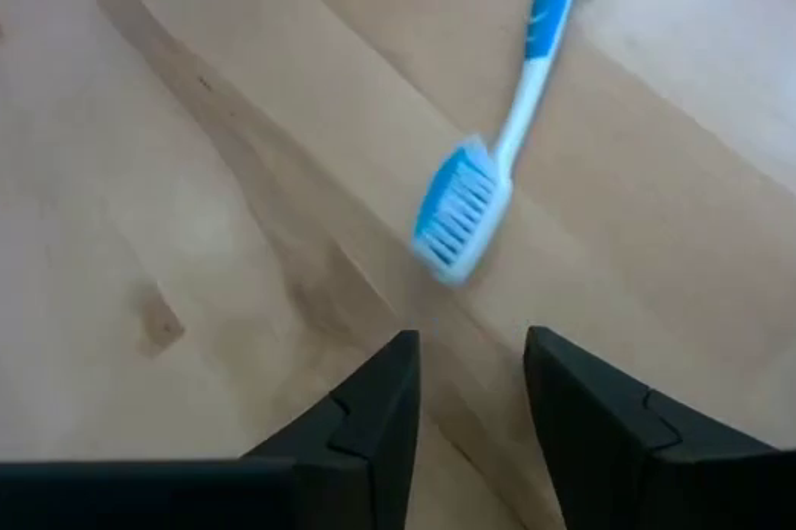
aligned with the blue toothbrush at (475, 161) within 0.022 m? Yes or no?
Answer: no
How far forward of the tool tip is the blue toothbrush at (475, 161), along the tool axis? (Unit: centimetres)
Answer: Still 2.5 cm.
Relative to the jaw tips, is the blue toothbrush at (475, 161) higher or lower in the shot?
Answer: In the shot, the blue toothbrush at (475, 161) appears higher than the jaw tips.
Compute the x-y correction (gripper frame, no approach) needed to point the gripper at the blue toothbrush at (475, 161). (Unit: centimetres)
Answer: Move 0.1 cm left and 3.9 cm up.
